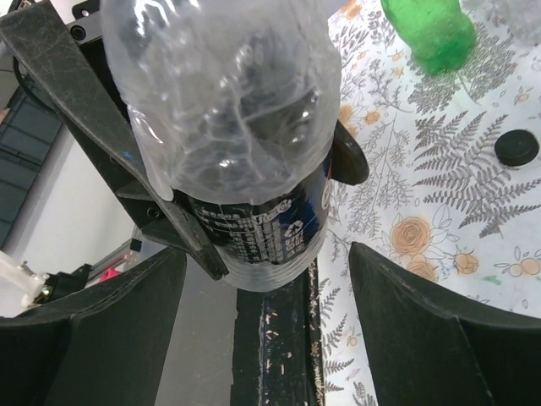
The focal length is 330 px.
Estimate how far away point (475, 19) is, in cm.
36.8
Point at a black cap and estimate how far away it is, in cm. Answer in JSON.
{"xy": [517, 147], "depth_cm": 27.4}
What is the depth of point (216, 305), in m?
0.499
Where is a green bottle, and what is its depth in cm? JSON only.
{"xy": [434, 27], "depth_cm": 32.0}
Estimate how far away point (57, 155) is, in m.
2.208
